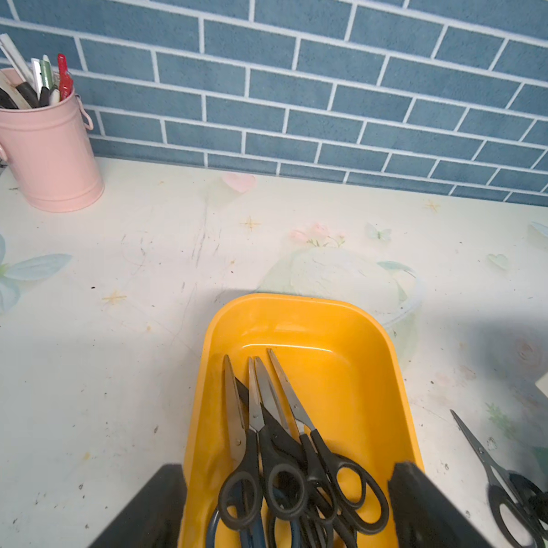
How far must the arm move sideways so the gripper is aligned with the shallow yellow-orange plastic storage box at pixel (332, 328)? Report lengths in inches.
Answer: right 1.9 inches
Teleop check — nudging the hand 12 inches forward, would it still be short of the shallow yellow-orange plastic storage box at pixel (332, 328)? True or false?
Answer: false
